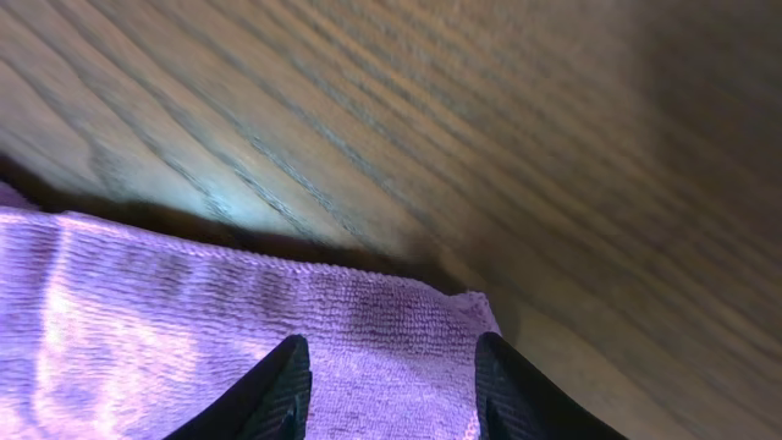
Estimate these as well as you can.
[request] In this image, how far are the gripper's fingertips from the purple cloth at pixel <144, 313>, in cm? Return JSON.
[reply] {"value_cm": 7.8}
